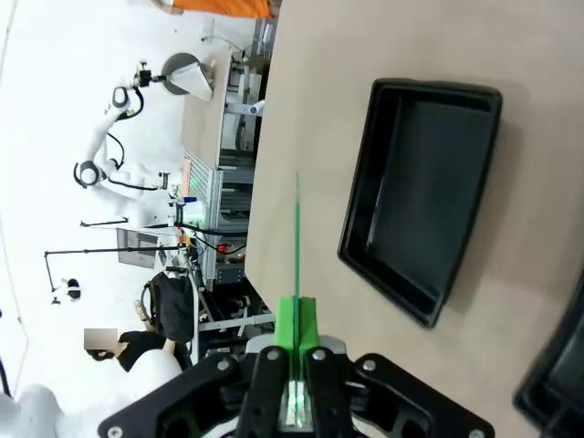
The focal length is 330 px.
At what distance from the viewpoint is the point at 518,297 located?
0.635 feet

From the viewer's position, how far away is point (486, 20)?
0.196 m

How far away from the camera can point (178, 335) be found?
1.716 m

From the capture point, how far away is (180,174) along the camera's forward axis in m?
2.299

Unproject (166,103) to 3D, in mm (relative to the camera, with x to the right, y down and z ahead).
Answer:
(-1143, -1148, 2687)

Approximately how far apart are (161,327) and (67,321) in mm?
1812

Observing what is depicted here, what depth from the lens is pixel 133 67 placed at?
2.479 meters

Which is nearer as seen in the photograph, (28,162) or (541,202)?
(541,202)

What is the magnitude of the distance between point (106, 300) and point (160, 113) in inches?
74.89

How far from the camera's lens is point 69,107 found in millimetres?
2300

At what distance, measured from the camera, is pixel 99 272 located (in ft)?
9.126

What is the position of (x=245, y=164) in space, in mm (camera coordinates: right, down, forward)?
(-279, -393, 1957)

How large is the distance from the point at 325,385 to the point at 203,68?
1752 mm

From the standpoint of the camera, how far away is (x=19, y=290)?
2.404m

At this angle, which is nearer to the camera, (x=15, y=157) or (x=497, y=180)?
(x=497, y=180)

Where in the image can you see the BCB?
(297, 234)

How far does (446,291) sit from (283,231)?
1.083 ft

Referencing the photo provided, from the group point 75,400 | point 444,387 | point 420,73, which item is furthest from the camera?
point 75,400
